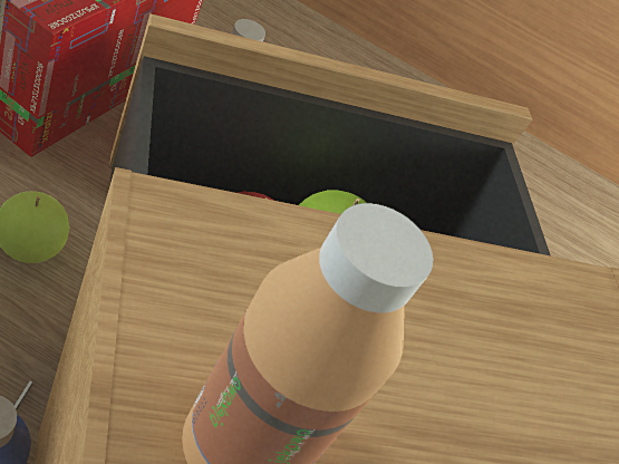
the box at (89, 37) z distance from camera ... 71.0 cm
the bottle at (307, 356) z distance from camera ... 24.5 cm
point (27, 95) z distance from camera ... 71.5 cm
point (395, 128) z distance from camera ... 57.0 cm
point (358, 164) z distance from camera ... 59.4 cm
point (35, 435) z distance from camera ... 59.6 cm
